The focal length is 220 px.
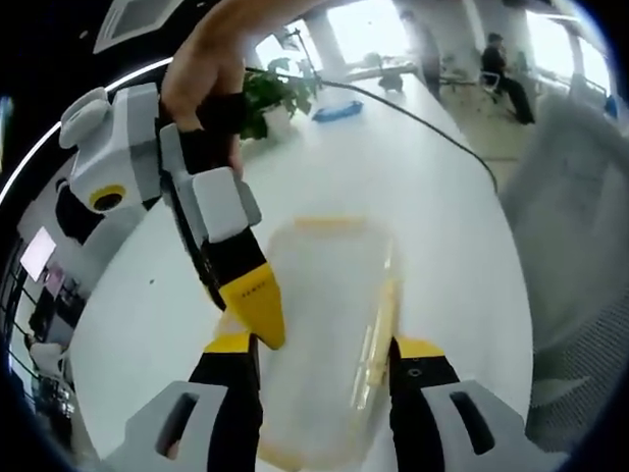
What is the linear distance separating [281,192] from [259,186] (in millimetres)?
89

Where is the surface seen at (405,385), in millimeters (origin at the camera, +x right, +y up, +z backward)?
(32, -54, -59)

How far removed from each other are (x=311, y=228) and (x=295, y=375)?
18.8cm

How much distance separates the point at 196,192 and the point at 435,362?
123mm

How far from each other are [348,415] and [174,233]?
533 millimetres

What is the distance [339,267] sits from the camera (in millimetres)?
232

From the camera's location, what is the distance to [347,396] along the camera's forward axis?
13.7 centimetres

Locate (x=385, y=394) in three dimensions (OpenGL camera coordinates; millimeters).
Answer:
(54, -123, -128)

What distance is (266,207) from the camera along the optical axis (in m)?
0.38

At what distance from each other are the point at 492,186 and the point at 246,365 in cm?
34.5

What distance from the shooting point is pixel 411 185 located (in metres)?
0.29

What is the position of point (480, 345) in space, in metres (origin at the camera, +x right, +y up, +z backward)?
(0.135, -0.089, -0.121)

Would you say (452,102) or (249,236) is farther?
(452,102)

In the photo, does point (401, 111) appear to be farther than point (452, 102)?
No

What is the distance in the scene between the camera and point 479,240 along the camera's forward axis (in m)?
0.18

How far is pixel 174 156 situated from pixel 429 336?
21.5cm

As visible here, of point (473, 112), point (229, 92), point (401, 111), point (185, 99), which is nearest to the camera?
point (185, 99)

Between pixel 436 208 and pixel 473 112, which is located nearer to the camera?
pixel 436 208

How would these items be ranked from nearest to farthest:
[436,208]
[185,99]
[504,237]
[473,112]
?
[185,99], [504,237], [436,208], [473,112]

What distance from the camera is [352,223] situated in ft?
0.90

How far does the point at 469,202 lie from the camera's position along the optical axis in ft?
0.74

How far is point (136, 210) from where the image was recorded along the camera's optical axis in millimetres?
1855

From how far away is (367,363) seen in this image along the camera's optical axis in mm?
152
